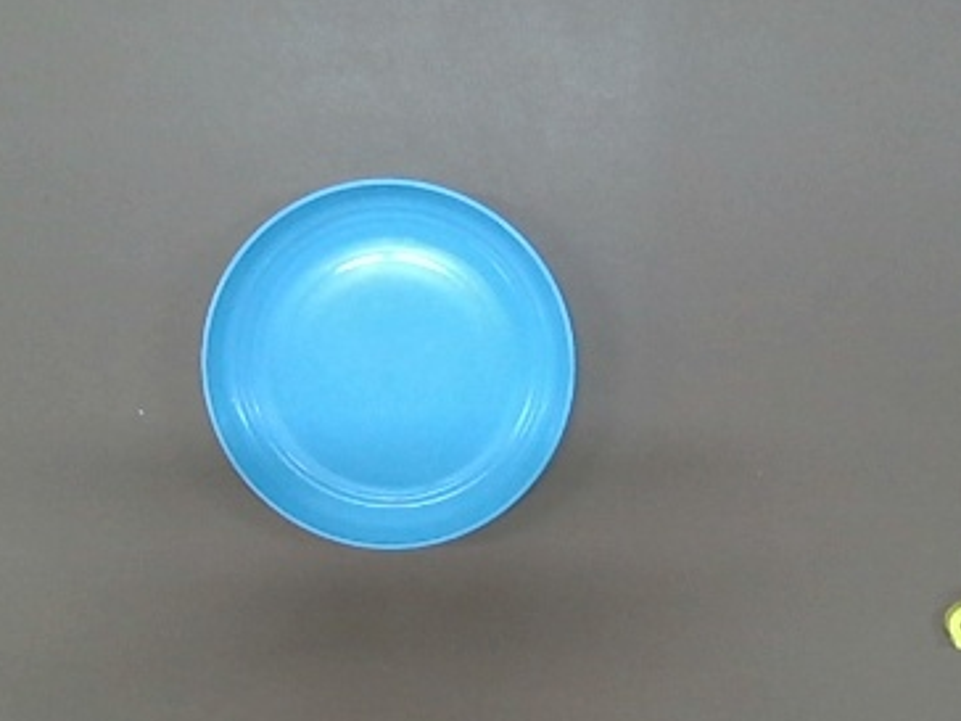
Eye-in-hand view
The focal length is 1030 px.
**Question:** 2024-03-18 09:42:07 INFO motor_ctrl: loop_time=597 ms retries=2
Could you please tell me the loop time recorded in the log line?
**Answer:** The recorded loop time is 597 ms.

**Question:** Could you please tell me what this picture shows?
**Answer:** The picture shows an empty, round blue plate on a plain greyish-brown surface, with a small part of something yellow at the right edge.

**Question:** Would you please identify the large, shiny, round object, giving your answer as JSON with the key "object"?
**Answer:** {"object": "plate"}

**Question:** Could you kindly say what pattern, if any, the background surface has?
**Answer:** Plain, no obvious pattern

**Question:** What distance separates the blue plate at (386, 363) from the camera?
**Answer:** 0.556 m.

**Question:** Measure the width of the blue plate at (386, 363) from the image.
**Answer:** 0.198 m.

